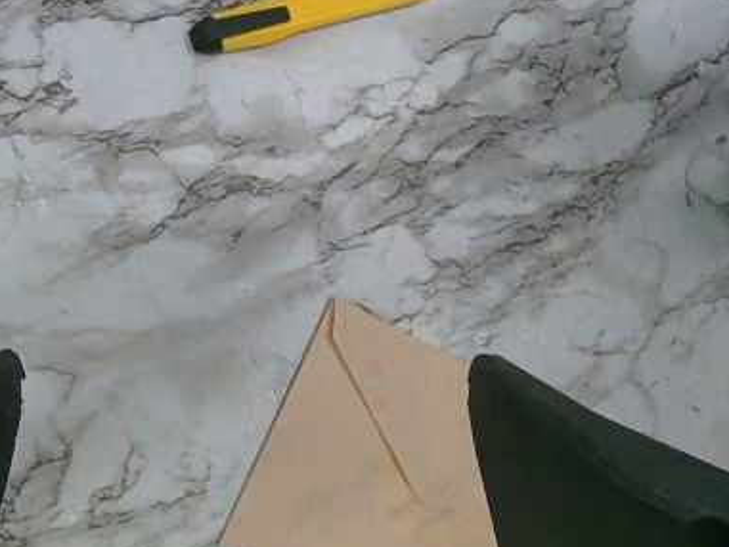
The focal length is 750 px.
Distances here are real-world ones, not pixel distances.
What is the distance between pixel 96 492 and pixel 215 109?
0.511ft

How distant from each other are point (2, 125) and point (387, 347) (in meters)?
0.18

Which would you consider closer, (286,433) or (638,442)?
(638,442)

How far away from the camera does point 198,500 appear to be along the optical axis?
0.29 meters

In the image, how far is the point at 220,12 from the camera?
28.6 cm

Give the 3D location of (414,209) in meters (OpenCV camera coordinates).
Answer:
(0.021, -0.028, 0.328)

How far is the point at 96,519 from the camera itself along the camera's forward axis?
0.28 metres

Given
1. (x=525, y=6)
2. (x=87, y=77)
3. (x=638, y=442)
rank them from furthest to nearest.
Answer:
1. (x=525, y=6)
2. (x=87, y=77)
3. (x=638, y=442)

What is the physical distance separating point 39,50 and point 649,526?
0.848ft

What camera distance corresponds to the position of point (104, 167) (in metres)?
0.28

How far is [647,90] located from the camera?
377 mm

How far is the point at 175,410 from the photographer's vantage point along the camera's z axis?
28.9cm

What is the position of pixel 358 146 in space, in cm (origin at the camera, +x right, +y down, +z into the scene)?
(-0.3, -5.3, 31.6)

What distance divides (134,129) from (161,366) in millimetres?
92

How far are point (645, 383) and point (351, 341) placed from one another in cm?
15.9

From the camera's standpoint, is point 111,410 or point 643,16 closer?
point 111,410

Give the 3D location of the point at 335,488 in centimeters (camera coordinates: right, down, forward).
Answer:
(-1.3, 9.1, 31.7)

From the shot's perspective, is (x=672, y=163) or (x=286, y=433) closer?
(x=286, y=433)

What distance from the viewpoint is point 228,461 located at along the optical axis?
0.30 metres

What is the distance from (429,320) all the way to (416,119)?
87 millimetres

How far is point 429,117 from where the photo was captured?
32.9 cm

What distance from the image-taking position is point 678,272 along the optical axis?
0.39m

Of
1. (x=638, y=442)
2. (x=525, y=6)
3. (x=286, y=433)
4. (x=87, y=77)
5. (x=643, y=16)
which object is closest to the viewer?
(x=638, y=442)
